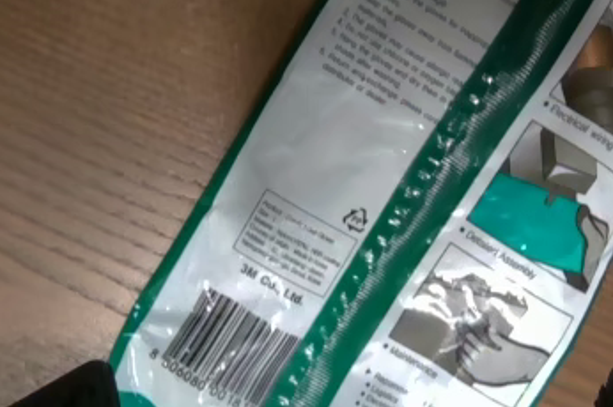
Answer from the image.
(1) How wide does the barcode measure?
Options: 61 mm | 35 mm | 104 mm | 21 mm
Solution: 35 mm
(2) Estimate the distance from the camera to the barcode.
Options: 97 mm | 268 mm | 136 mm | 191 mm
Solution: 191 mm
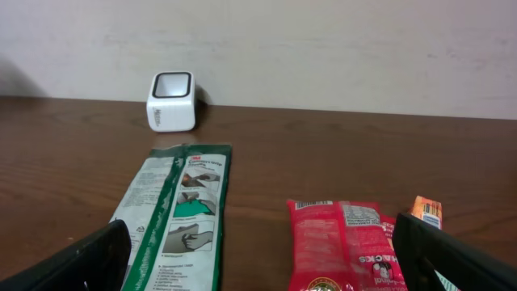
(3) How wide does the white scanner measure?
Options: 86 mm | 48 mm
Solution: 86 mm
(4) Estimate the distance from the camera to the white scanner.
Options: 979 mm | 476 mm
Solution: 476 mm
